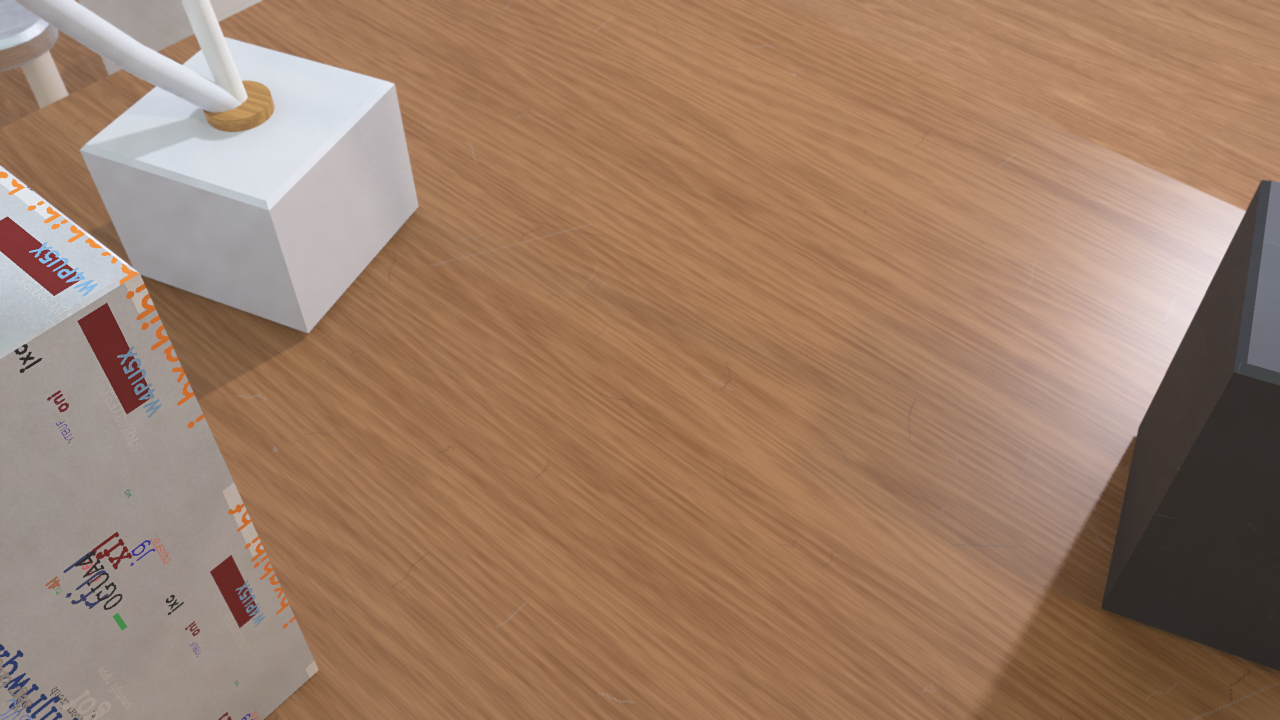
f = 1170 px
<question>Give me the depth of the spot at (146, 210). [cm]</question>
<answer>Around 42.1 centimeters.</answer>
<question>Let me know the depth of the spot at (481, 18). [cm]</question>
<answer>57.9 centimeters, roughly.</answer>
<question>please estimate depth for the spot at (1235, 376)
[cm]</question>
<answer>27.4 centimeters, roughly.</answer>
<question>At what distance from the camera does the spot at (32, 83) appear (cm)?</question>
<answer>Depth: 109.6 centimeters.</answer>
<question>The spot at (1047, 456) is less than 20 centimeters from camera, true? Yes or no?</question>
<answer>No.</answer>
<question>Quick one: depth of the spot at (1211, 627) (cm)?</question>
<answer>About 33.9 centimeters from the camera.</answer>
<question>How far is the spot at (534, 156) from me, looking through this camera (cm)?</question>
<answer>Somewhere near 50.5 centimeters.</answer>
